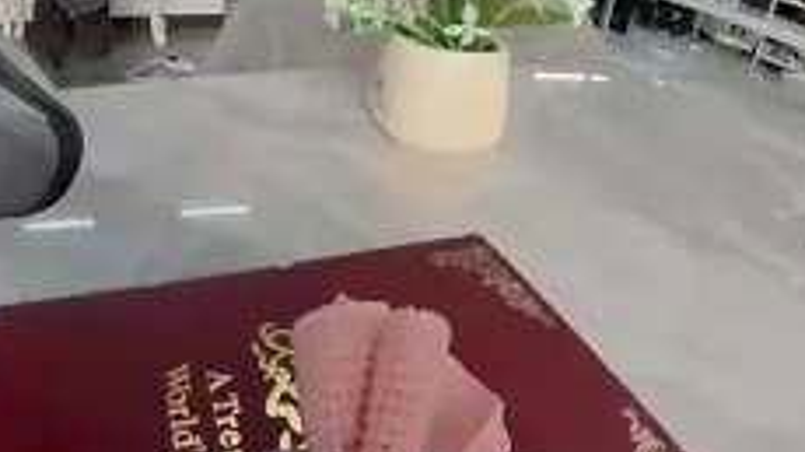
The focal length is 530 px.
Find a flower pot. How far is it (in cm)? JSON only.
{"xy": [432, 96], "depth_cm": 38.0}
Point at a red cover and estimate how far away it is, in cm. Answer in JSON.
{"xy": [12, 408], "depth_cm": 12.6}
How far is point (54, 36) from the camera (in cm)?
271.9
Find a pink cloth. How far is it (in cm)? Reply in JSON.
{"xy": [386, 394], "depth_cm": 9.0}
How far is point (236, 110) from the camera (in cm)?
43.2
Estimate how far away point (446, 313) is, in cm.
18.0
